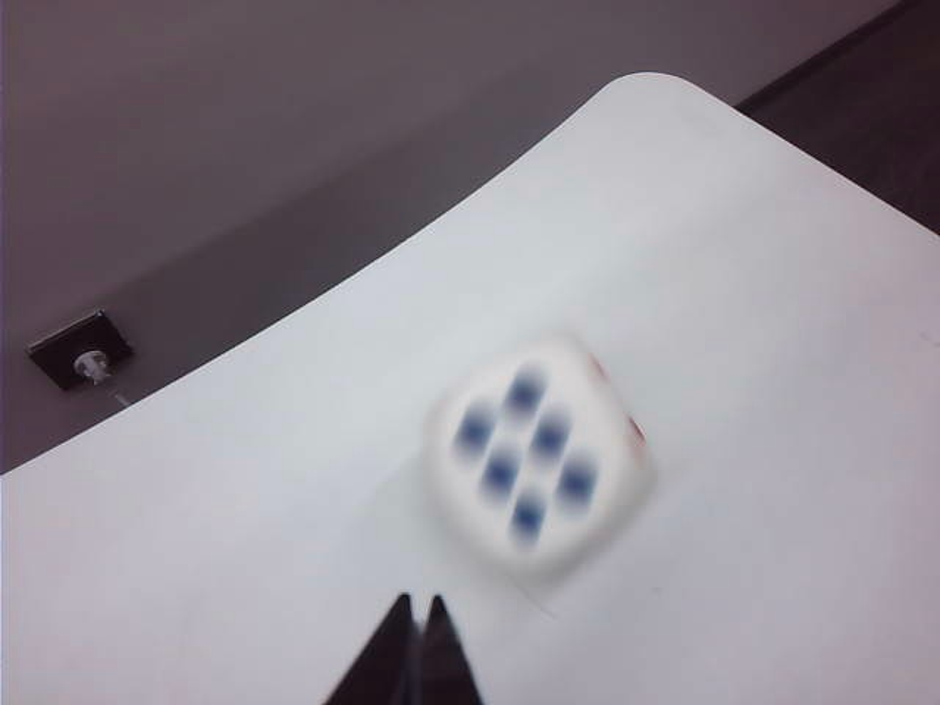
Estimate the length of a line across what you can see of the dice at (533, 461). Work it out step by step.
True size: about 12.1 cm
Edges: (477, 370), (589, 550)
Apparent size = sqrt((589 - 477)^2 + (550 - 370)^2) = 212 px
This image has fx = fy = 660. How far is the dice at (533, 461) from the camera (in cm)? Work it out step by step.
Depth = focal length * true size / apparent size = 660 * 12.1 / 212 = 37.7 cm
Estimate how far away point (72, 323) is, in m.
0.733
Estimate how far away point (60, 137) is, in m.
0.596
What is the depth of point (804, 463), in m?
0.366
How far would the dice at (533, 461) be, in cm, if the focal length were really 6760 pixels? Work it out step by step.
Depth = focal length * true size / apparent size = 6760 * 12.1 / 212 = 385.8 cm
